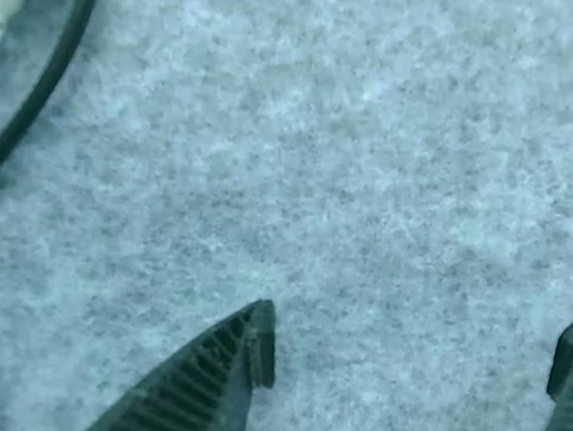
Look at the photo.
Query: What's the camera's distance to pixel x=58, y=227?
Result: 11.9 centimetres
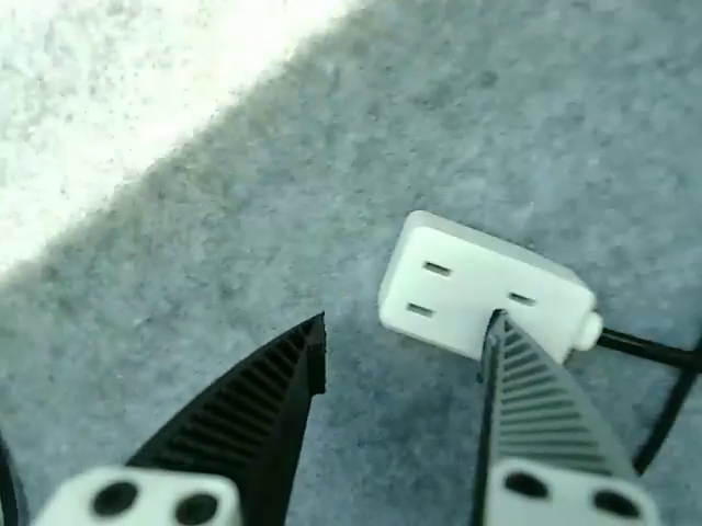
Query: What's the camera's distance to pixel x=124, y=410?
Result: 15.9 centimetres
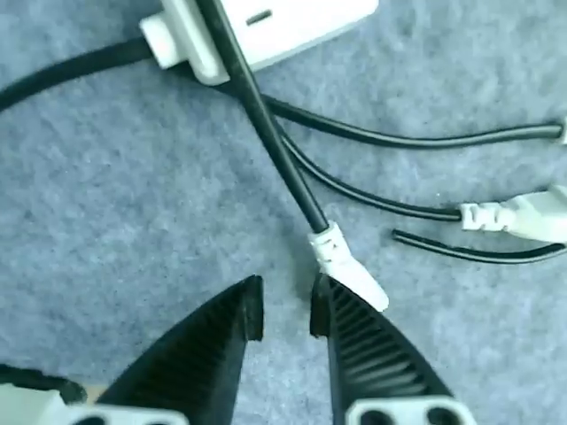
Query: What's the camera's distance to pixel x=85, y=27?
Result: 10.9 centimetres
